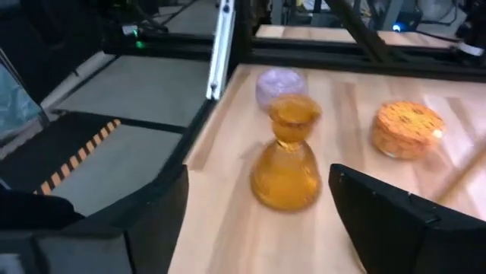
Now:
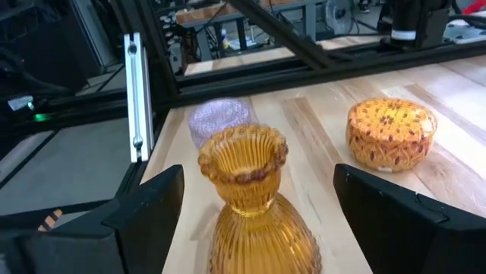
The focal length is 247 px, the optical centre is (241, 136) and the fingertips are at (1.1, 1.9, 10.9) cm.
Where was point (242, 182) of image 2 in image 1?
[290, 127]
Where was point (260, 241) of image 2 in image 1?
[288, 167]
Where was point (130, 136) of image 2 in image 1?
[209, 78]
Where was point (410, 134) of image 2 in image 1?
[418, 135]
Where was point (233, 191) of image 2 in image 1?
[282, 129]
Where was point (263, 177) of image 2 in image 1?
[302, 127]
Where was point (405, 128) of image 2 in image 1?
[416, 129]
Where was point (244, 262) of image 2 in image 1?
[276, 177]
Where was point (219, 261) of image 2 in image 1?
[259, 173]
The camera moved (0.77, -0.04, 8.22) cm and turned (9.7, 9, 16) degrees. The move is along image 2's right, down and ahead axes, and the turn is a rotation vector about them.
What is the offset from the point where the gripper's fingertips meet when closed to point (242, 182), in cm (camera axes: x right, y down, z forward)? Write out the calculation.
Match in image 1: (290, 127)
Lens distortion: small, but the point shifts too little to triangulate reliably
Estimated depth ≈ 9.4 cm
Right of the camera = (x − centre x) × depth / focal length = (242 − 241) × 9.4 / 247 = 0.0 cm
Down from the camera = (y − centre y) × depth / focal length = (182 − 136) × 9.4 / 247 = 1.8 cm
Offset = (right, down, depth) − fingertips = (0.0, 1.8, 9.4) − (1.1, 1.9, 10.9) = (-1.1, -0.1, -1.5) cm
Would the fingertips close on that exact spot? yes
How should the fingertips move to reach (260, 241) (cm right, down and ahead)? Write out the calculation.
Match in image 1: (288, 167)
Lens distortion: small
With the camera's turn undone = (288, 167) rotated by (-9.7, -9, -16) degrees = (263, 200)
Shift in y = 200 − 241 = -41 px
Pixels from centre = 200 − 136 = 64 px
Depth = (focal length × move down − pixels from centre × move ahead) / shift = (247 × (-0.04) − 64 × 8.22) / (-41) = (-9.88 − 526.08) / (-41) = -535.96 / (-41) = 13.1 cm
Right of the camera = (x − centre x) × depth / focal length = (260 − 241) × 13.1 / 247 = 1.0 cm
Down from the camera = (y − centre y) × depth / focal length = (241 − 136) × 13.1 / 247 = 5.6 cm
Offset = (right, down, depth) − fingertips = (1.0, 5.6, 13.1) − (1.1, 1.9, 10.9) = (-0.1, 3.7, 2.2) cm
Would the fingertips close on that exact spot? no
